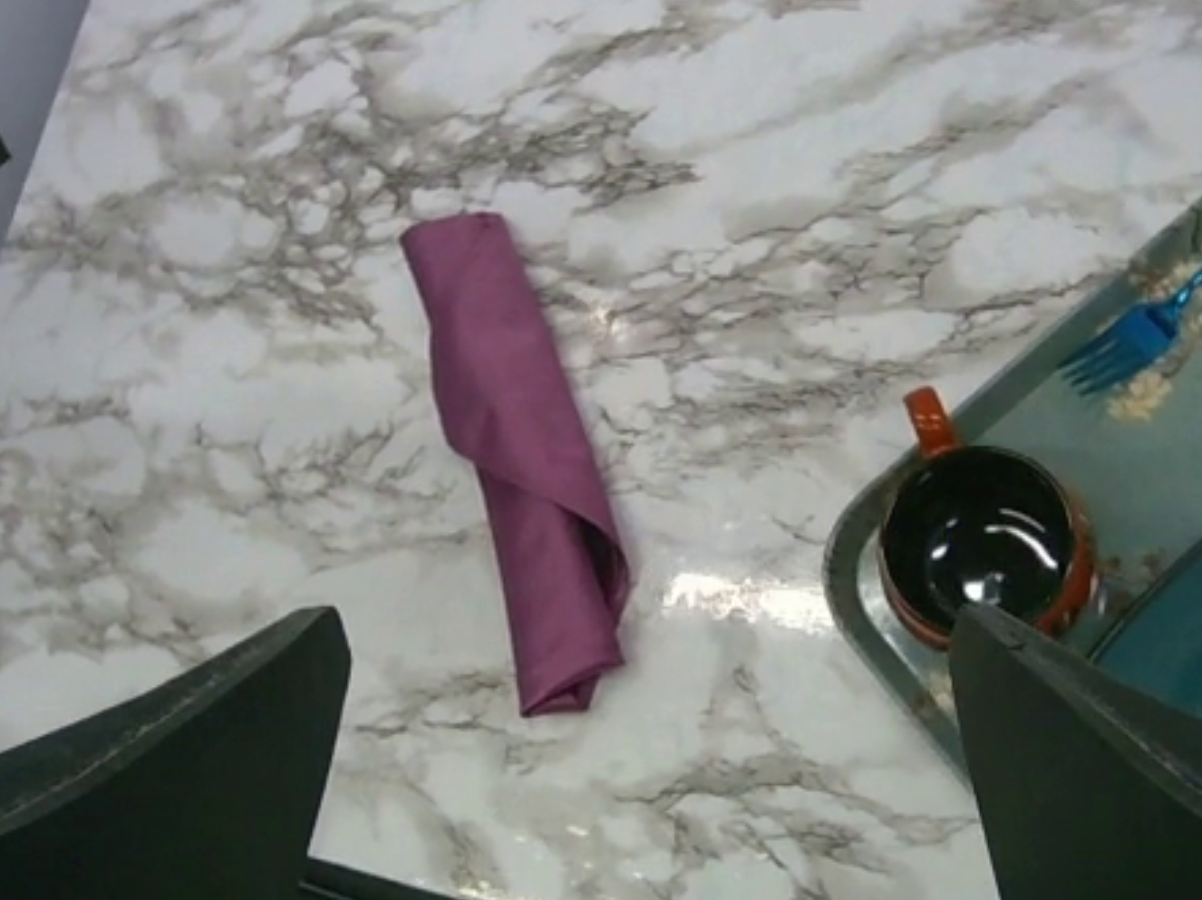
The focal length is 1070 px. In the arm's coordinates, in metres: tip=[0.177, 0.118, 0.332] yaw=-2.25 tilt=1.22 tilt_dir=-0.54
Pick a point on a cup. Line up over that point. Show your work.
Cup: at (980, 528)
Where the gripper would land: (968, 777)
Gap right in the picture ≈ 0.019 m
Gap up in the picture ≈ 0.091 m
Picture right, in the arm's axes = (cos(yaw), sin(yaw)) = (cos(-2.25), sin(-2.25)) = (-0.628, -0.778)
Picture up, in the arm's axes = (-sin(yaw), cos(yaw)) = (0.778, -0.628)
Move = gap right × picture right + gap up × picture up = 0.019 × (-0.628, -0.778) + 0.091 × (0.778, -0.628) = (0.059, -0.072) m
Target = tip + move = (0.177, 0.118) + (0.059, -0.072) = (0.236, 0.046) m
Distance to move = √(0.059² + (-0.072)²) = 0.093 m
Lined up to begin with (within 0.02 m)? 0.093 ≥ 0.02, so no
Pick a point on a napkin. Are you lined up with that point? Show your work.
Napkin: at (507, 409)
Where the gripper would land: (968, 777)
Gap right in the picture ≈ -0.200 m
Gap up in the picture ≈ 0.181 m
Picture right, in the arm's axes = (cos(yaw), sin(yaw)) = (cos(-2.25), sin(-2.25)) = (-0.628, -0.778)
Picture up, in the arm's axes = (-sin(yaw), cos(yaw)) = (0.778, -0.628)
Move = gap right × picture right + gap up × picture up = -0.200 × (-0.628, -0.778) + 0.181 × (0.778, -0.628) = (0.266, 0.042) m
Target = tip + move = (0.177, 0.118) + (0.266, 0.042) = (0.443, 0.160) m
Distance to move = √(0.266² + 0.042²) = 0.269 m
Lined up (within 0.02 m)? 0.269 ≥ 0.02, so no
